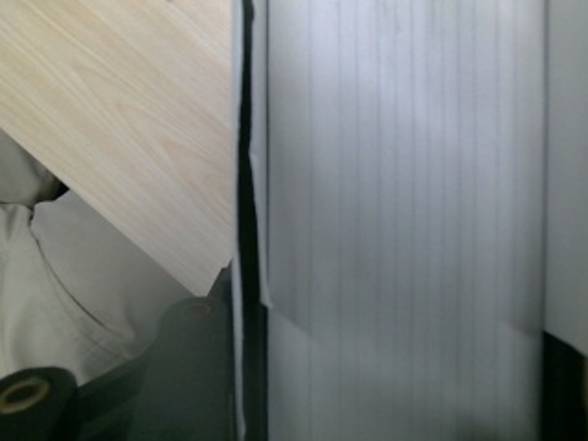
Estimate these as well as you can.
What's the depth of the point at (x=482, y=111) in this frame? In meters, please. 0.065
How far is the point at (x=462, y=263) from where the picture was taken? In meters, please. 0.067
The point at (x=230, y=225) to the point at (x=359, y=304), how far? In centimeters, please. 22.7
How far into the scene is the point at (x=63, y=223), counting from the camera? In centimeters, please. 41.6
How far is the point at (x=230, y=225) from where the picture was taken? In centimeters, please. 28.9
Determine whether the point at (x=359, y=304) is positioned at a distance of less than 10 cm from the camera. yes
